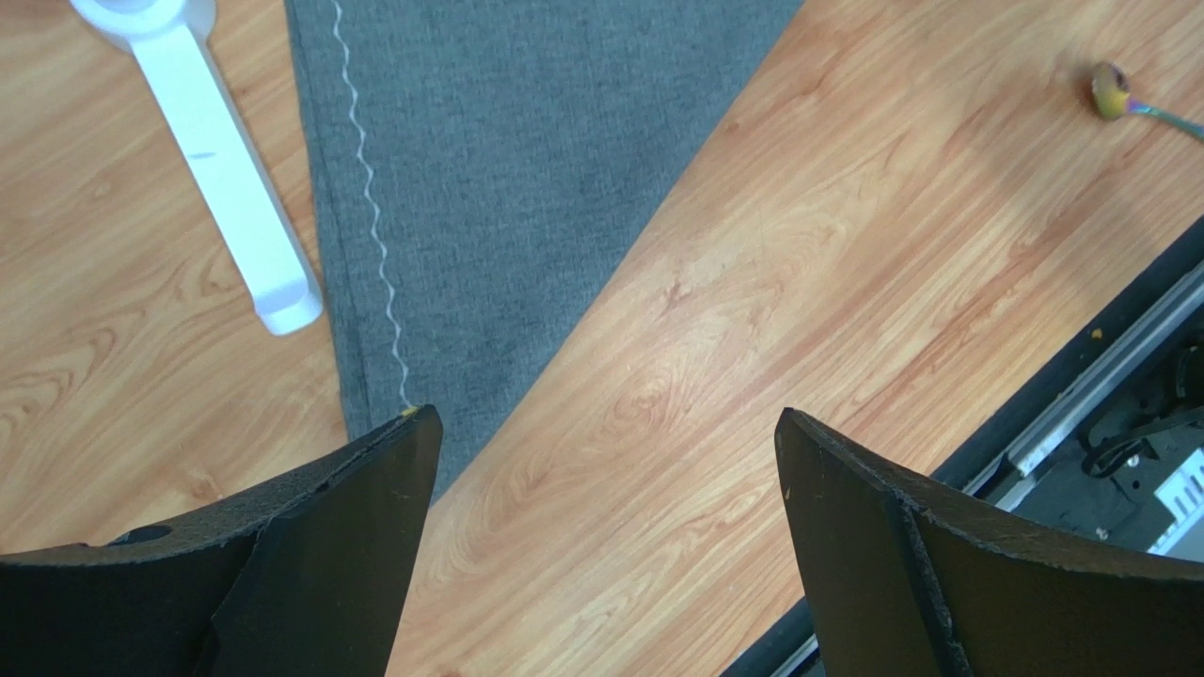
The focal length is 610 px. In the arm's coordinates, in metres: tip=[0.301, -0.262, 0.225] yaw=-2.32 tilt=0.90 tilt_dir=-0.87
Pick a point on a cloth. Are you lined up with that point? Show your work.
Cloth: at (512, 118)
Spot straight below the gripper: (554, 381)
Offset right in the image ~ -0.026 m
Offset up in the image ~ 0.152 m
Image right, in the arm's axes = (cos(yaw), sin(yaw)) = (cos(-2.32), sin(-2.32)) = (-0.681, -0.732)
Image up, in the arm's axes = (-sin(yaw), cos(yaw)) = (0.732, -0.681)
Move = offset right * image right + offset up * image up = -0.026 * (-0.681, -0.732) + 0.152 * (0.732, -0.681) = (0.129, -0.084) m
New position = tip + move = (0.301, -0.262) + (0.129, -0.084) = (0.430, -0.346) m
Distance to move = sqrt(0.129**2 + (-0.084)**2) = 0.154 m
Lined up (within 0.02 m)? 0.154 >= 0.02, so no
